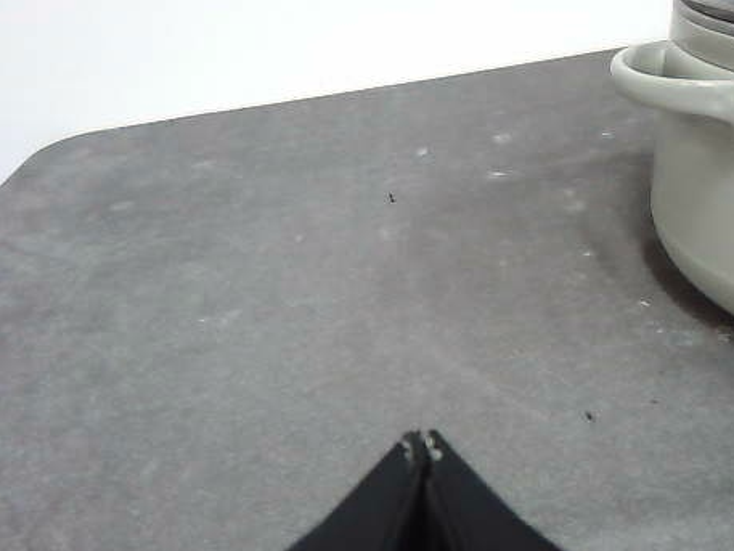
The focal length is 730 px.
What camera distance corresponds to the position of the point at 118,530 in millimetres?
290

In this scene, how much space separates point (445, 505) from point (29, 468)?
0.288 m

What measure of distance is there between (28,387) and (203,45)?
459mm

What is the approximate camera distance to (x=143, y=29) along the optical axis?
739mm

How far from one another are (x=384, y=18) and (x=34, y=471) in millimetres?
560

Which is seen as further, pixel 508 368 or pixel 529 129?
pixel 529 129

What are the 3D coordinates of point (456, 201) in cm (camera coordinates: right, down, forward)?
(6.2, -5.1, 49.8)

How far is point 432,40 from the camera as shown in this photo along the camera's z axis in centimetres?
75.5

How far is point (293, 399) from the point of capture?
0.341 meters

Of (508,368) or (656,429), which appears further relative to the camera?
(508,368)

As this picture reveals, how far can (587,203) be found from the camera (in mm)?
463

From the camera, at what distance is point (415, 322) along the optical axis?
38.1 cm

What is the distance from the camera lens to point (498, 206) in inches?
19.00

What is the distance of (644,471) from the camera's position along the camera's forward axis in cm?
26.6

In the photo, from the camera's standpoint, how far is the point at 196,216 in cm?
55.0

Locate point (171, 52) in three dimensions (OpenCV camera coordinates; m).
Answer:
(-0.192, -0.220, 0.750)

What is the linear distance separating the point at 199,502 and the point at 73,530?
1.96 inches

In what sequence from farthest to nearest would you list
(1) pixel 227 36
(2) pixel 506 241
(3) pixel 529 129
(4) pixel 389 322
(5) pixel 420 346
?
(1) pixel 227 36 → (3) pixel 529 129 → (2) pixel 506 241 → (4) pixel 389 322 → (5) pixel 420 346

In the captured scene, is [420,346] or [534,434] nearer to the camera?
[534,434]

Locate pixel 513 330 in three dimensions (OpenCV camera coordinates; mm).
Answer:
(73, 27, 358)

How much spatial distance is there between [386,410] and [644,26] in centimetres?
60.8

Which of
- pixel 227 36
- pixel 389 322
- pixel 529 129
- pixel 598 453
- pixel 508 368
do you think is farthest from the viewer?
pixel 227 36

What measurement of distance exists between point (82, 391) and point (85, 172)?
1.140 ft
